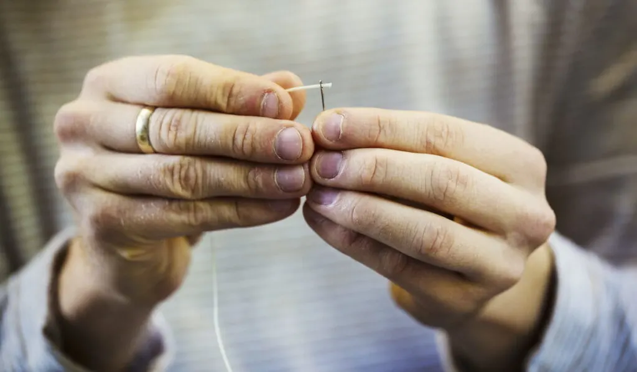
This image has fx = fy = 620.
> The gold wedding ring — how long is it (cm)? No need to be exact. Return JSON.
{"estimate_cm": 2}
